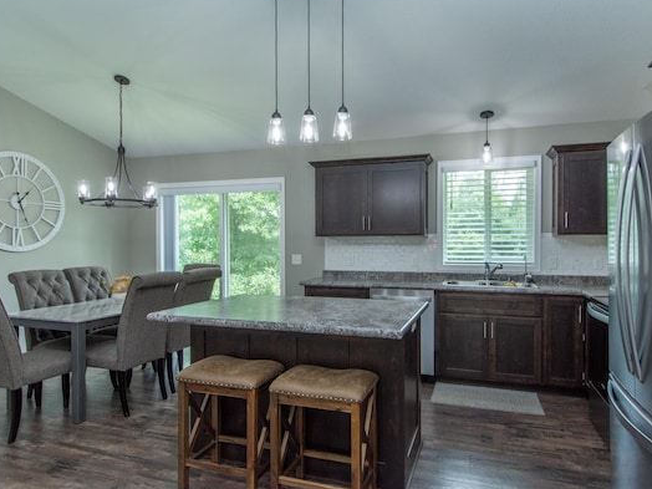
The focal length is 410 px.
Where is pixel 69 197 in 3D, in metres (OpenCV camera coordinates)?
(-2.96, -0.55, 4.92)

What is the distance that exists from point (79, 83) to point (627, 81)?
480 cm

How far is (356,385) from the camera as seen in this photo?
1819 millimetres

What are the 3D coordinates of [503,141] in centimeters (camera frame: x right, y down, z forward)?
(177, -103, 406)

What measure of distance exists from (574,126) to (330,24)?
255 centimetres

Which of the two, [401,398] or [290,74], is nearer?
[401,398]

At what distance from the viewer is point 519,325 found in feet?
11.4

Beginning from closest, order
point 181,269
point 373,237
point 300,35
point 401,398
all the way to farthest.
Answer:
point 401,398, point 300,35, point 373,237, point 181,269

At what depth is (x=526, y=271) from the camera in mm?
3960

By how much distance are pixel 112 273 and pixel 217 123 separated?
2.50m

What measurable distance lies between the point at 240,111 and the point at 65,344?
2568mm

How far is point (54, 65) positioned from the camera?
3804 millimetres

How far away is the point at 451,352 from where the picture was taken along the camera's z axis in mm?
3683

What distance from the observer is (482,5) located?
8.37 feet

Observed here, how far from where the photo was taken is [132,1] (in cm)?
288

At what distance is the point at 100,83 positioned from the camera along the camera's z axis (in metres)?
4.01

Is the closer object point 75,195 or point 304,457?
point 304,457

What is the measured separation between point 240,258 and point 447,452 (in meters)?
3.52

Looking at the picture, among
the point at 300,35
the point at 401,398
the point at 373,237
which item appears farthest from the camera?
the point at 373,237

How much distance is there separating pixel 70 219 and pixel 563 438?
5.30m

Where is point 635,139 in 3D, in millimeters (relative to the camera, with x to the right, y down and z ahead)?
(1206, -407, 1563)

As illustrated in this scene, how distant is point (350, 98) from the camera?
3756 mm

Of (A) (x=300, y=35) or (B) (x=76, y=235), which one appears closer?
(A) (x=300, y=35)
